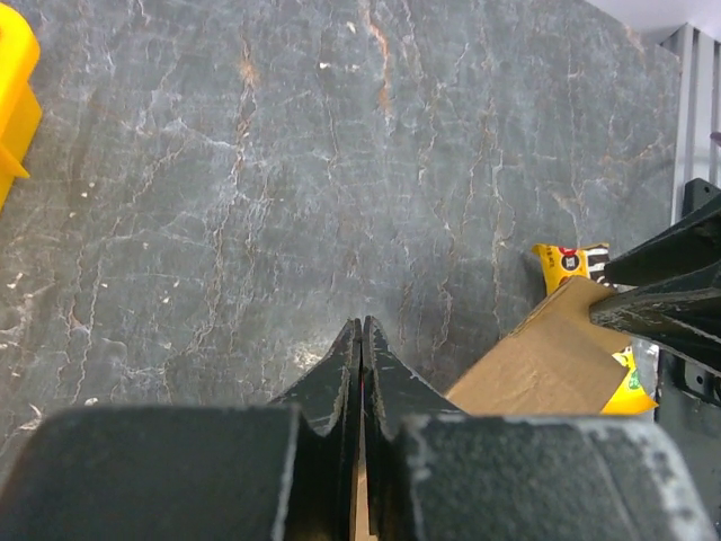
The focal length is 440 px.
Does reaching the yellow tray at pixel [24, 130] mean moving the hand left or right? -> Left.
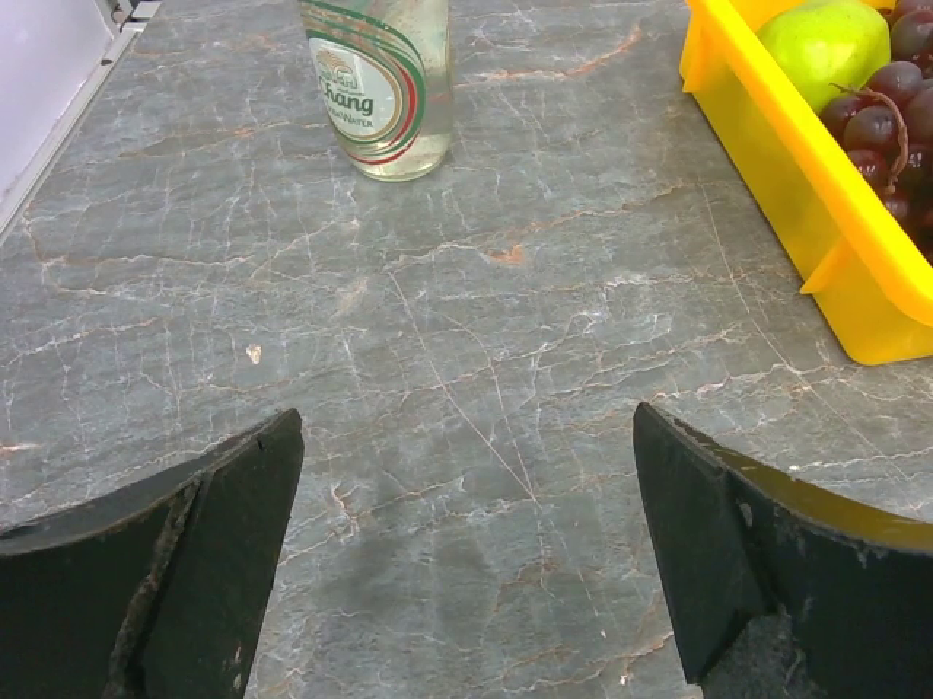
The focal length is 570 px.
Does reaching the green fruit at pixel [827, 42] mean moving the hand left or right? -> Right.
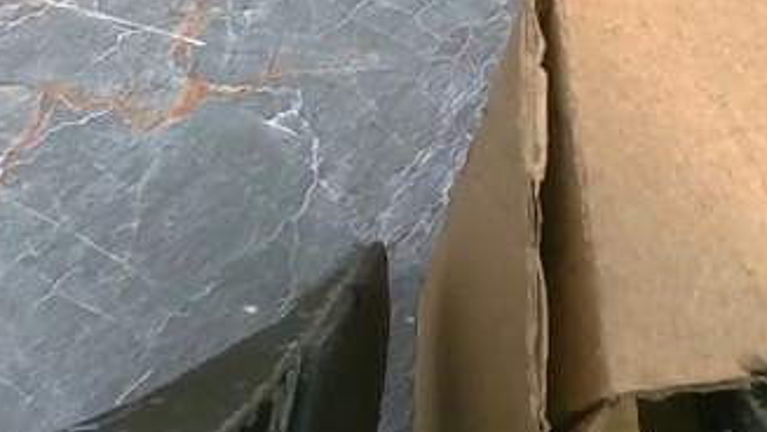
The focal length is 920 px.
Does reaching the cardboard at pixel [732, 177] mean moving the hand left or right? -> Right.
